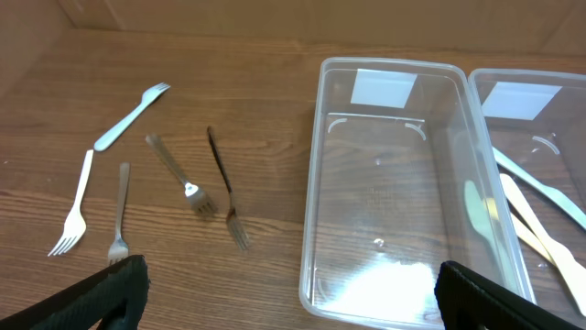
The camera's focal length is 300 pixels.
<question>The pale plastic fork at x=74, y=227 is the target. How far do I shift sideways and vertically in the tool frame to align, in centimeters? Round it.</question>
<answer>Left: 28 centimeters, down: 16 centimeters</answer>
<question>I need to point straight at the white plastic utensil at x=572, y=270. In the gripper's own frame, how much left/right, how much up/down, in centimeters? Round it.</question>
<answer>Right: 32 centimeters, down: 18 centimeters</answer>
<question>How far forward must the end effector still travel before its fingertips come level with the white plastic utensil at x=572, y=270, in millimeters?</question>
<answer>About 177 millimeters</answer>
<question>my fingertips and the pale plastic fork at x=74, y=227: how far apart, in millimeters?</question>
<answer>About 397 millimeters</answer>
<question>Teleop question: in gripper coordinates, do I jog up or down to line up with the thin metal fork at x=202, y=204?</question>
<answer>Down</answer>
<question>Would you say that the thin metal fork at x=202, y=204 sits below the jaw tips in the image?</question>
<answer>No</answer>
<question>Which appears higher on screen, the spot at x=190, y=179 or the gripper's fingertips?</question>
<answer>The spot at x=190, y=179</answer>
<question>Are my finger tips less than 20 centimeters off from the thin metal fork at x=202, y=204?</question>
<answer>No</answer>
